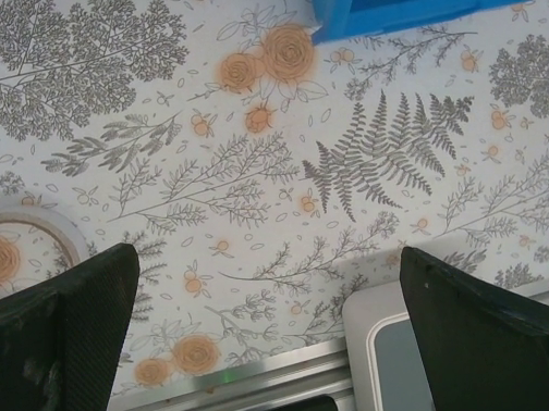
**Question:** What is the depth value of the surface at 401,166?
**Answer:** ~36.9 centimeters

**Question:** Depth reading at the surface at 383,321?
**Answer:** ~32.8 centimeters

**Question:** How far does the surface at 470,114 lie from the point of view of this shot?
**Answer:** ~36.9 centimeters

